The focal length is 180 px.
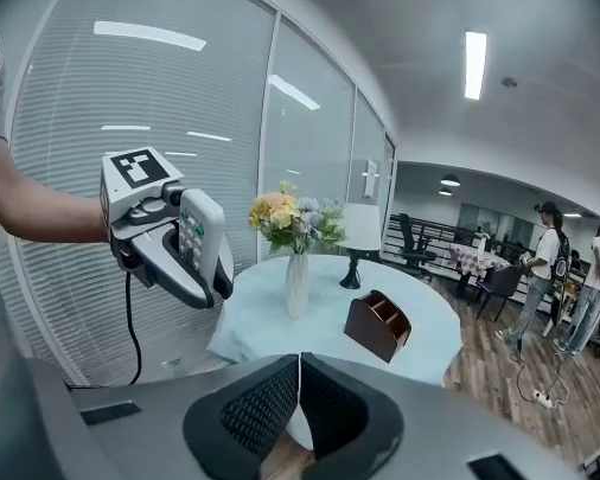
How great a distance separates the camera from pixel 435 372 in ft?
1.037

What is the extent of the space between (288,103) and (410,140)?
317.7 centimetres

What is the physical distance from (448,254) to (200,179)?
3670 mm

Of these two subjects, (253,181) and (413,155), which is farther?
(413,155)

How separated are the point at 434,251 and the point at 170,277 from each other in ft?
13.493

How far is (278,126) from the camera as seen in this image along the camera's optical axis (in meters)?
0.988

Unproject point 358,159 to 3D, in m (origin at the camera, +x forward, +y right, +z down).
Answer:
(1.903, 0.647, -0.910)

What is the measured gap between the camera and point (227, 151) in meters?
0.802

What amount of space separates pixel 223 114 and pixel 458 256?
313.3cm

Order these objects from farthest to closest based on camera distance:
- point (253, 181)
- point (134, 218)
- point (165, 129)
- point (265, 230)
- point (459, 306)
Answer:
1. point (459, 306)
2. point (253, 181)
3. point (165, 129)
4. point (265, 230)
5. point (134, 218)

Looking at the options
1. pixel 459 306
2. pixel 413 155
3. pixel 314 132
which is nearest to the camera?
pixel 314 132

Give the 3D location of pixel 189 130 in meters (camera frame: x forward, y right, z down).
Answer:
(0.646, -0.463, -0.476)

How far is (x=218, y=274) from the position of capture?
0.166 metres

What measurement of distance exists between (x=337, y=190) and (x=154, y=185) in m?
1.644

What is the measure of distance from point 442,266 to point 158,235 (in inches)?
159.45

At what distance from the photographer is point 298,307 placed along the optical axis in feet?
1.735

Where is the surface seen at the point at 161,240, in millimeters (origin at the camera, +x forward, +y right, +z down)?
(157, -140, -4)

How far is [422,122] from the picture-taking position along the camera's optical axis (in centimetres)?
277.9

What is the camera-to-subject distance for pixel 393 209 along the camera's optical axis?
420.6 centimetres

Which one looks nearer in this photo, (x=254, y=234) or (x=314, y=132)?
(x=254, y=234)

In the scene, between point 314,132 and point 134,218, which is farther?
point 314,132

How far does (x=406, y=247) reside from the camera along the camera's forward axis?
3049 mm

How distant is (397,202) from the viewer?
163.15 inches
